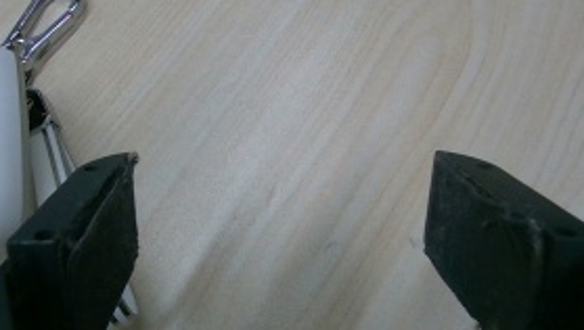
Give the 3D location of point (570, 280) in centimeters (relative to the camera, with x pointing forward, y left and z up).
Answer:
(6.8, -3.9, -1.6)

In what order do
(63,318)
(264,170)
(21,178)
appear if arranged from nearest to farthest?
(63,318) < (21,178) < (264,170)

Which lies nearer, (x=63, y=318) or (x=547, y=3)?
(x=63, y=318)

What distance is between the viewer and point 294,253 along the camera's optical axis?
13.2 cm

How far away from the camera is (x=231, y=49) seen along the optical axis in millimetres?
163

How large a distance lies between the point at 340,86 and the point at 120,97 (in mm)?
77

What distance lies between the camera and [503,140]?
5.81 inches

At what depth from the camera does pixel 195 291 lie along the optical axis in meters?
0.128

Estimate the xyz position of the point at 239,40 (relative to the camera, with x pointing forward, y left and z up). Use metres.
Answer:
(0.164, 0.019, 0.046)

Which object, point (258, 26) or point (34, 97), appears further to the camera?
point (258, 26)

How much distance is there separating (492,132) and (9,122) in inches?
5.67

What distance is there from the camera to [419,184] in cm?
14.2

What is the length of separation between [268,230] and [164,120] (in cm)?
5.2

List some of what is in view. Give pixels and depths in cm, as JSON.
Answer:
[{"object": "silver clip", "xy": [63, 26], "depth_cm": 16.4}]

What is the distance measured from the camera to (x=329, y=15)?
6.64 inches

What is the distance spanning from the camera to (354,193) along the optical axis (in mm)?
140

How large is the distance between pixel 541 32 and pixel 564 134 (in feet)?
0.133

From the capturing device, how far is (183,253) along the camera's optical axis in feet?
0.433
